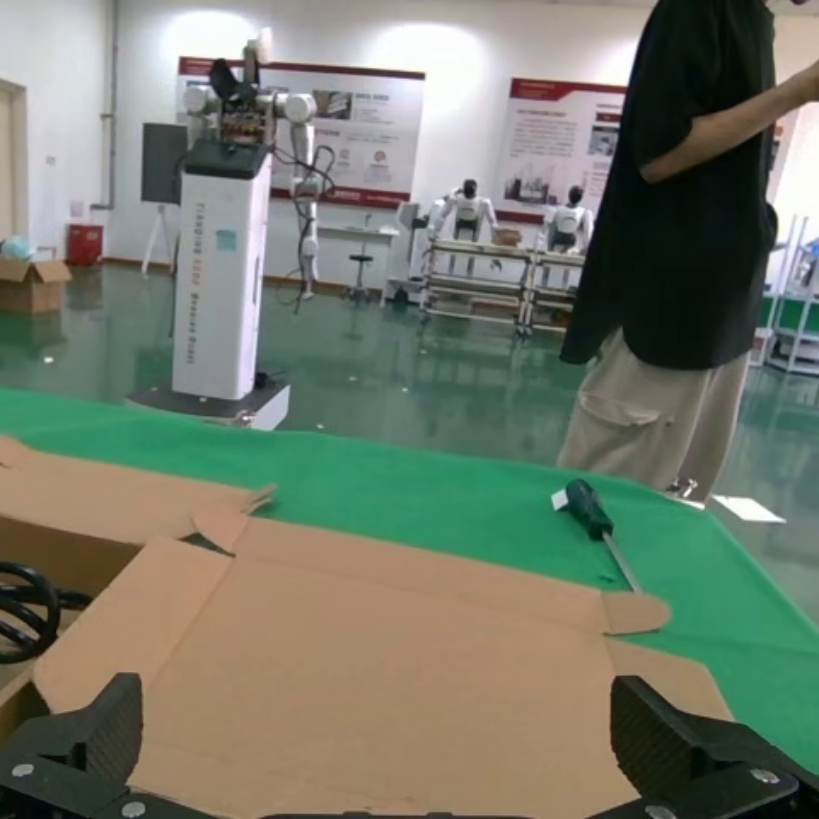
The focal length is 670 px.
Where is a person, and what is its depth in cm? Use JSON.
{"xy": [690, 239], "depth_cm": 118.3}
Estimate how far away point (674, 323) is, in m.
1.226
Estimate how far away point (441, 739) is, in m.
0.314
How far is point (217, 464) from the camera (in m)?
0.714
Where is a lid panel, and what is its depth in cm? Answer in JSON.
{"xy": [374, 656], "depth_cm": 36.4}
